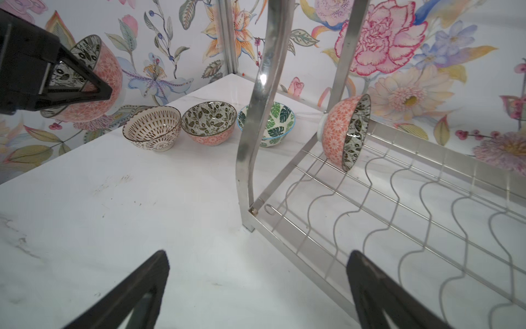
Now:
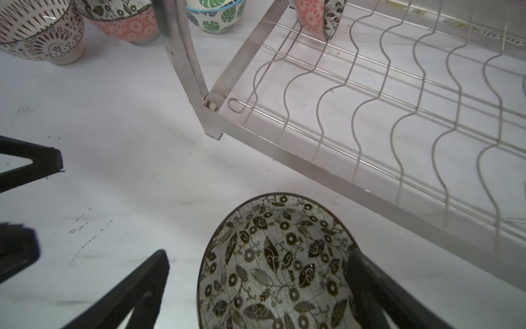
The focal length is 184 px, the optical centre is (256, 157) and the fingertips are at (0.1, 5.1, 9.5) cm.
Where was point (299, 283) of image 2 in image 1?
out of view
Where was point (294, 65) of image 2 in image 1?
[319, 186]
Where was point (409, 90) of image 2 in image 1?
[416, 224]
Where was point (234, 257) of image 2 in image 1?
out of view
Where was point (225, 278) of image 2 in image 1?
out of view
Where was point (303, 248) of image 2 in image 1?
out of view
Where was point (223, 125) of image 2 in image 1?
[257, 224]
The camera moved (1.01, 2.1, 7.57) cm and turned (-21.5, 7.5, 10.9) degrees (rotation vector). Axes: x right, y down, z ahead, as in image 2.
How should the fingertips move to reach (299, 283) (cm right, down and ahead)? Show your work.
Same point in image 1: out of view, so can't triangulate
Estimated depth ~ 15.3 cm
Right of the camera ~ 3.5 cm
Down from the camera ~ 9.8 cm
From the fingertips = (right, down, depth) - fingertips = (3.5, 9.8, 15.3) - (0.1, 5.1, 9.5) = (3.4, 4.7, 5.8) cm
If I closed now, would that point be between the fingertips? no
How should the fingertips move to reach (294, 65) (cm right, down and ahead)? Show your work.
Same point in image 1: (319, 186)
Lens distortion: small, but non-square pixels can throw off triangulation
Estimated depth ~ 25.0 cm
Right of the camera ~ 5.1 cm
Down from the camera ~ -11.6 cm
From the fingertips = (right, down, depth) - fingertips = (5.1, -11.6, 25.0) - (0.1, 5.1, 9.5) = (5.0, -16.7, 15.5) cm
If I closed now, would that point be between the fingertips? no
